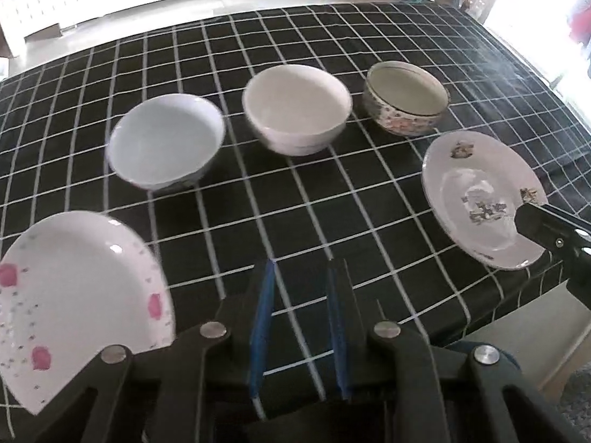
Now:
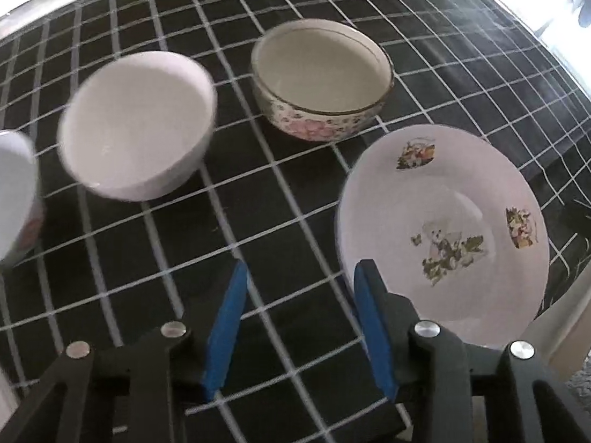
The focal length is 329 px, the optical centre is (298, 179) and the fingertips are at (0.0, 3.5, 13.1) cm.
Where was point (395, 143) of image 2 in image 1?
[449, 141]
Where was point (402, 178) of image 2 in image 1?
[454, 163]
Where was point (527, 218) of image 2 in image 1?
[535, 194]
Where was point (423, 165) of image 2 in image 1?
[466, 157]
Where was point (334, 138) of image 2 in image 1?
[414, 134]
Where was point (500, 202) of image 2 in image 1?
[517, 185]
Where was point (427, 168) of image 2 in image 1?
[469, 159]
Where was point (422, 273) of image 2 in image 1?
[469, 219]
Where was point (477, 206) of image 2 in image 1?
[502, 186]
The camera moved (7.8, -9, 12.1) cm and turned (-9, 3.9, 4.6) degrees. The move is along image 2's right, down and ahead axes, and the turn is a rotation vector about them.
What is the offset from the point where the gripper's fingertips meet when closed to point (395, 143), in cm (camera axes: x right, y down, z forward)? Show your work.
In image 1: (449, 141)
Lens distortion: too large to triangulate
Depth by eye ≈ 23.8 cm
Right of the camera ≈ 7.3 cm
Down from the camera ≈ -2.7 cm
From the fingertips = (right, down, depth) - fingertips = (7.3, -2.7, 23.8) - (0.0, 3.5, 13.1) = (7.3, -6.2, 10.7) cm
Would closing now pinch that exact spot? no
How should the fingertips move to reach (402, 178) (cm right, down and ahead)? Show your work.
In image 1: (454, 163)
Lens distortion: large, but it mostly cancels out here
Without the rotation = (454, 163) rotated by (9, -3.9, -4.6) degrees = (427, 100)
Disparity in y = 100 - 178 = -78 px
Pixels from centre = 100 - 179 = -79 px
Depth = (focal length · move down - pixels from centre · move ahead) / disparity = (329 · (-9) - (-79) · 12.1) / (-78) = (-2961 - (-955.9)) / (-78) = -2005.1 / (-78) = 25.7 cm
Right of the camera ≈ 8.4 cm
Down from the camera ≈ -0.1 cm
From the fingertips = (right, down, depth) - fingertips = (8.4, -0.1, 25.7) - (0.0, 3.5, 13.1) = (8.4, -3.6, 12.6) cm
Would closing now pinch that exact spot? no
